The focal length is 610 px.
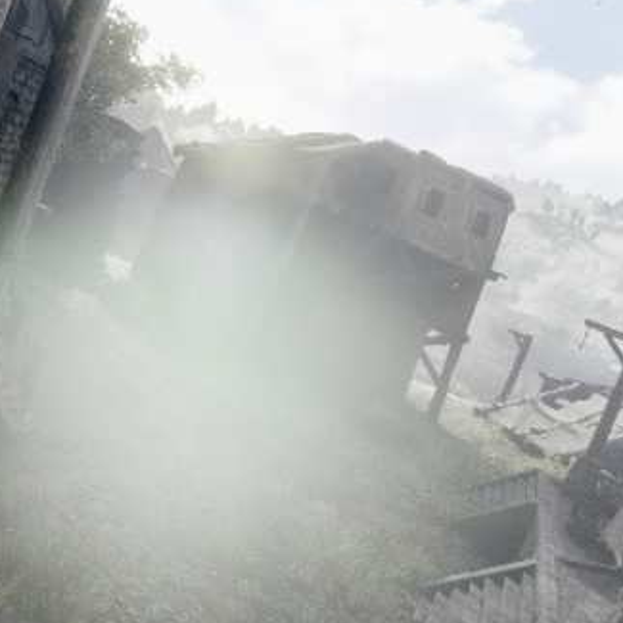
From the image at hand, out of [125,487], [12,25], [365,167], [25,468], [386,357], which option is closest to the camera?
[12,25]

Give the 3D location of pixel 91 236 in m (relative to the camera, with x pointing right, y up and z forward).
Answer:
(-11.79, 4.02, 31.47)

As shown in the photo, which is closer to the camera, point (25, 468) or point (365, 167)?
point (25, 468)

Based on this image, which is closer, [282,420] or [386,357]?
[282,420]

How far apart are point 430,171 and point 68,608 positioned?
58.4ft

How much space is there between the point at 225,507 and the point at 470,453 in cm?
1472

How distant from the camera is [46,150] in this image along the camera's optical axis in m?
6.70

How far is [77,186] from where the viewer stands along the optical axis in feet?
91.9

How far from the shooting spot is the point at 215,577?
1039 centimetres

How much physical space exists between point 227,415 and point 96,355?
163 inches

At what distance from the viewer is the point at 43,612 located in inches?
313

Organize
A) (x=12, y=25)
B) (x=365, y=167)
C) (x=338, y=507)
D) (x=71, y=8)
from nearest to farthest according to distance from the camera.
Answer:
(x=71, y=8), (x=12, y=25), (x=338, y=507), (x=365, y=167)

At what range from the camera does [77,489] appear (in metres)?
10.7

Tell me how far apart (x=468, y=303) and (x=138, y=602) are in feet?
68.8

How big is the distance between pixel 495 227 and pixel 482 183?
73.1 inches

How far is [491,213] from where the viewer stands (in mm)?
23515

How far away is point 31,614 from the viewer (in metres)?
7.52

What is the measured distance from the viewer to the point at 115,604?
340 inches

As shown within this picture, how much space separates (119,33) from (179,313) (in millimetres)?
10024

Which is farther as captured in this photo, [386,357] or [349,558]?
[386,357]

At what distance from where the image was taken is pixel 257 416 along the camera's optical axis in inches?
749

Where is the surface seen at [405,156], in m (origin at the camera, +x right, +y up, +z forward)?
(3.32, 5.63, 21.83)

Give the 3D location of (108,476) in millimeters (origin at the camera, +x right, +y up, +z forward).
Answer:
(-3743, -2912, 11563)
